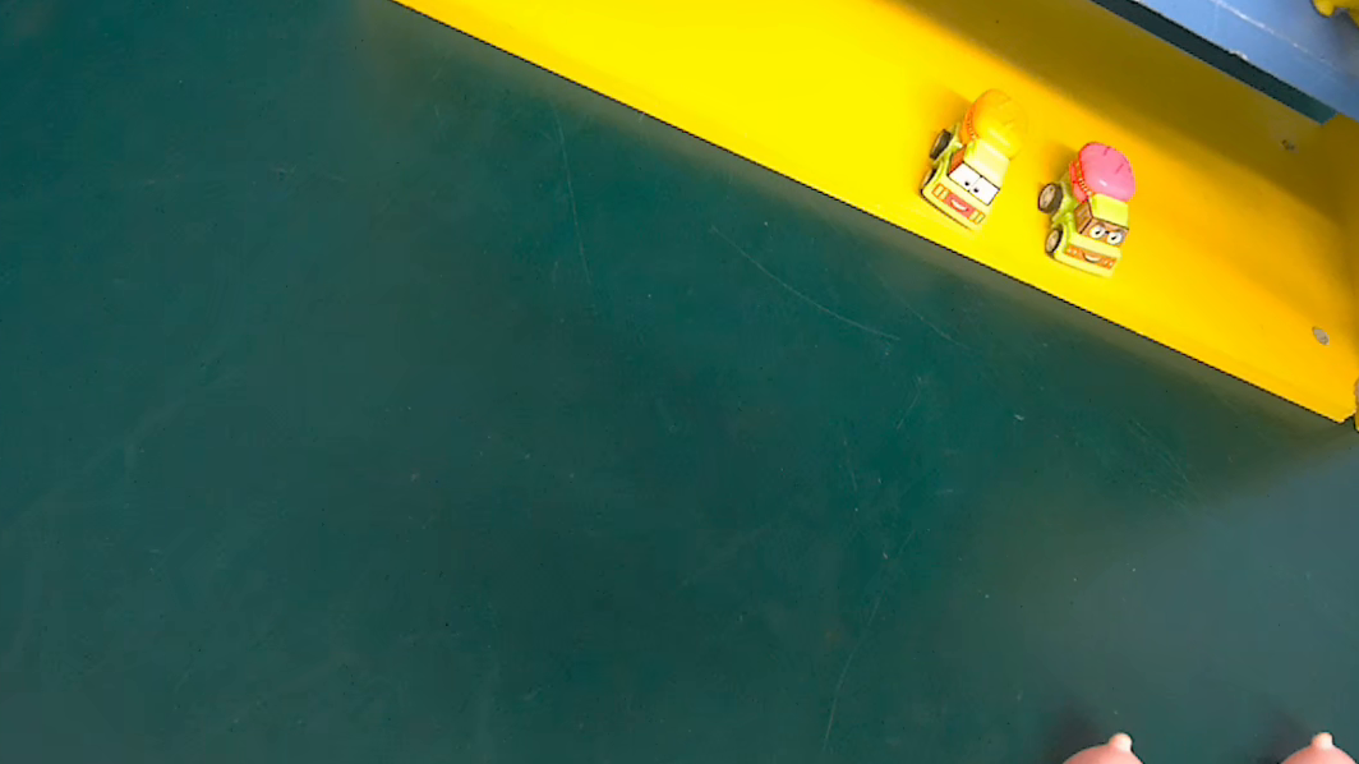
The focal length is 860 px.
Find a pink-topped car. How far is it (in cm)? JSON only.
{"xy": [1092, 211], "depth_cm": 36.2}
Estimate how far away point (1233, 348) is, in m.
0.399
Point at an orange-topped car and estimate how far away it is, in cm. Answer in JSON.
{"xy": [973, 161], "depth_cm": 34.9}
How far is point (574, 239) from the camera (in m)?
0.312
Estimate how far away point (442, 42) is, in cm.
32.8
